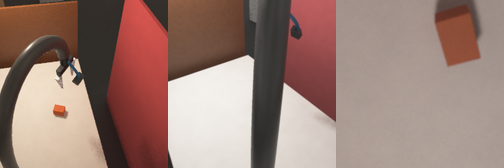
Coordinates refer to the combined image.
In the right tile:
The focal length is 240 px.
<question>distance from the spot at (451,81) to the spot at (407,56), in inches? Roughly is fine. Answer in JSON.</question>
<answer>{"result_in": 3}</answer>
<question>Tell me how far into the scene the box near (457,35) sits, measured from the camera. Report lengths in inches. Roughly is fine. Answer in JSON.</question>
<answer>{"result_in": 12}</answer>
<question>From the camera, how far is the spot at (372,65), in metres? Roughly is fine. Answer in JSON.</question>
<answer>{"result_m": 0.39}</answer>
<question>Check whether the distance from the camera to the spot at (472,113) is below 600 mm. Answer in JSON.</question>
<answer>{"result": true}</answer>
